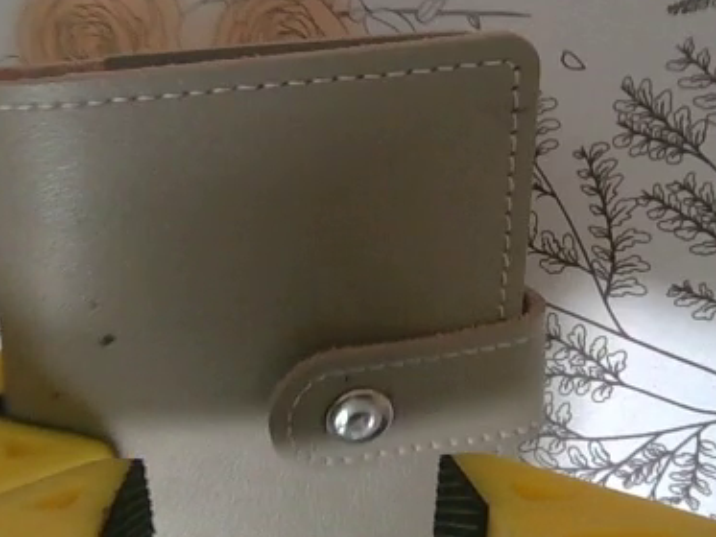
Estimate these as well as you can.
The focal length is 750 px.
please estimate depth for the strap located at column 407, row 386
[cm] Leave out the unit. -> 11.1
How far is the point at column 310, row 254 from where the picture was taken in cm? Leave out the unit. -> 9.9
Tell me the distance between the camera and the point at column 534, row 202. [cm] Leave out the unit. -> 13.2
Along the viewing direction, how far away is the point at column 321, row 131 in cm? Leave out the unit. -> 9.1
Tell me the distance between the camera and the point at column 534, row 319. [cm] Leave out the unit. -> 11.4
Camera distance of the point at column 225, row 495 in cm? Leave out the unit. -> 11.4
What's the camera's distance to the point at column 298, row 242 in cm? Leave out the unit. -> 9.8
